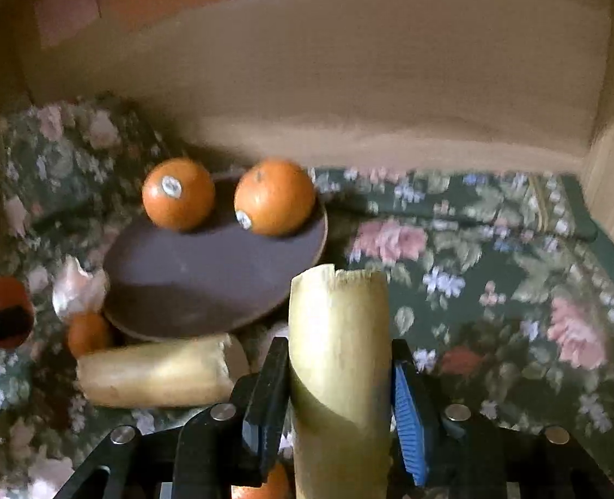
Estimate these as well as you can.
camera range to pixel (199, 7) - 27 centimetres
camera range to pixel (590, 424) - 12 centimetres
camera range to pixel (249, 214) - 24 centimetres
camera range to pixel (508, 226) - 25 centimetres
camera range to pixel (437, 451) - 6 centimetres
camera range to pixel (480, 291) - 21 centimetres
